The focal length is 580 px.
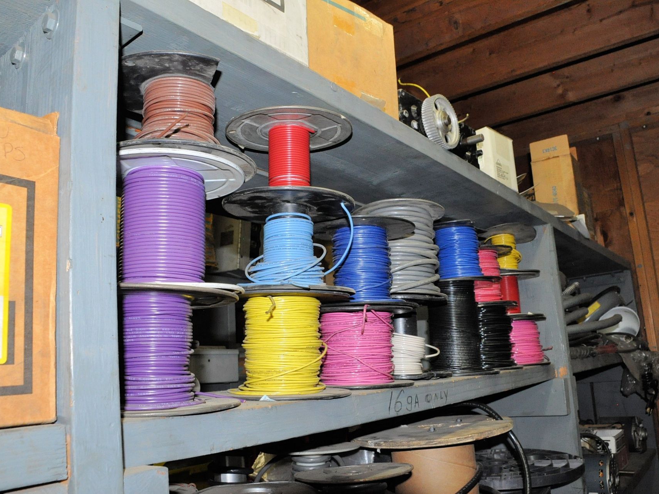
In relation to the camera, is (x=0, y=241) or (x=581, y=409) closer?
(x=0, y=241)

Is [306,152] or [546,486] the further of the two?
[546,486]

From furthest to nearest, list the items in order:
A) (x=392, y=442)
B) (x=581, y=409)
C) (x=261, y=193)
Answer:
(x=581, y=409) → (x=392, y=442) → (x=261, y=193)

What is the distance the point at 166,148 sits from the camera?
1162 millimetres

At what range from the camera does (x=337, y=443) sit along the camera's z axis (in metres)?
1.88

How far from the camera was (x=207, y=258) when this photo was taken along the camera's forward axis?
3.14 meters

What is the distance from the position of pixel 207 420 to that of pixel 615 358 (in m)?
3.69

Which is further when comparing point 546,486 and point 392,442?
point 546,486

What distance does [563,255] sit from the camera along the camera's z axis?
12.6ft

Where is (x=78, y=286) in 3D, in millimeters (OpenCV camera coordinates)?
(-358, 57, 843)

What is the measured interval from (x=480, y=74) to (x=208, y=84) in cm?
309

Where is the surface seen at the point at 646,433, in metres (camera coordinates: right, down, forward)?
(2.33, 1.37, 4.22)

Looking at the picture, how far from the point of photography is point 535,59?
3.78 meters

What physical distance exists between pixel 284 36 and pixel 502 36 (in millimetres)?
2861

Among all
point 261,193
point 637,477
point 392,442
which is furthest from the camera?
point 637,477

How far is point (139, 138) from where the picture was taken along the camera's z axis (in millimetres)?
1165

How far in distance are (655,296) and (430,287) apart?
3.26 metres

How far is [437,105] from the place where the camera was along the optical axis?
2.10 m

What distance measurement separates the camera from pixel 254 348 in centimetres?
142

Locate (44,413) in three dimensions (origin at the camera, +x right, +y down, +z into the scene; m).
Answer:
(-0.38, 0.23, 0.80)

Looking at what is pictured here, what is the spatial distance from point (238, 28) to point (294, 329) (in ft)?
2.23

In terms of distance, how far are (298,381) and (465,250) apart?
1.07m

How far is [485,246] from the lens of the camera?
2.42m
